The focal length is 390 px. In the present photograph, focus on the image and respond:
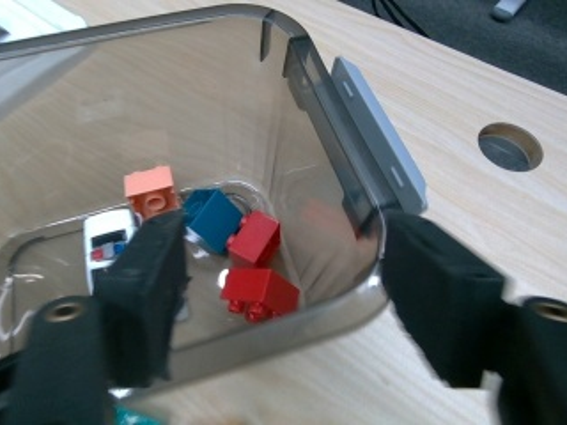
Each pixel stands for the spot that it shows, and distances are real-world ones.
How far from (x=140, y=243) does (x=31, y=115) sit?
17.0 cm

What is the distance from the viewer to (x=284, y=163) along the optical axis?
0.232 metres

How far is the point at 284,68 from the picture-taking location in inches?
7.66

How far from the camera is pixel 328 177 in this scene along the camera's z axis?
0.571 feet

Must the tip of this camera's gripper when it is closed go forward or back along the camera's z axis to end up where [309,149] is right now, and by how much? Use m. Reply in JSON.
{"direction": "forward", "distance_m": 0.076}

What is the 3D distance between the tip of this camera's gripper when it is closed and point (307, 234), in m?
0.110

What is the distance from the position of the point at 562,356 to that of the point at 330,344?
19.2 centimetres

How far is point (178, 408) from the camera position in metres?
0.217

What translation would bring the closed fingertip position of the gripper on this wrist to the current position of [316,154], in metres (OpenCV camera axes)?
(0.016, -0.033, 0.069)

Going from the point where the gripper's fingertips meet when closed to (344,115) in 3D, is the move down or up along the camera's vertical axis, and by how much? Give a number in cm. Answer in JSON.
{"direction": "up", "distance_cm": 4.6}

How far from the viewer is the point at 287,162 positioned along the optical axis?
224 millimetres

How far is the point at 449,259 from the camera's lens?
7.7cm

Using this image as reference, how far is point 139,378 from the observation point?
2.77 inches

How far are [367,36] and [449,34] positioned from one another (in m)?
1.160

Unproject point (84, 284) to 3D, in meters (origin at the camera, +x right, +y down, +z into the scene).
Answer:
(-0.134, 0.048, 0.247)

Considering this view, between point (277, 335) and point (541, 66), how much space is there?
153.0 cm

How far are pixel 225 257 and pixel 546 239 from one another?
0.227m

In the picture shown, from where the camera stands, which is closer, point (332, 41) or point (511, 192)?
point (511, 192)

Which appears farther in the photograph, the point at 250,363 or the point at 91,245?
the point at 91,245

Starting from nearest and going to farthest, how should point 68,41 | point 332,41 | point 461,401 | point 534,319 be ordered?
point 534,319 → point 68,41 → point 461,401 → point 332,41

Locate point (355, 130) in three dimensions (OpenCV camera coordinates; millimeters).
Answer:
(28, -33, 158)

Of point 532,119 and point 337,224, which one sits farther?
point 532,119

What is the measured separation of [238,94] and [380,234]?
141mm

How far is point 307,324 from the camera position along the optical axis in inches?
4.61

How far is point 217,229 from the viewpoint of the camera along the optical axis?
0.798 feet

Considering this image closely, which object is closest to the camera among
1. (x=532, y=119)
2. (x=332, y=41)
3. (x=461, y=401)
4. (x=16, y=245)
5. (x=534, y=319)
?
(x=534, y=319)

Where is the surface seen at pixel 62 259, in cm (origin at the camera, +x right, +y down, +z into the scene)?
(-15.2, 3.2, 25.3)
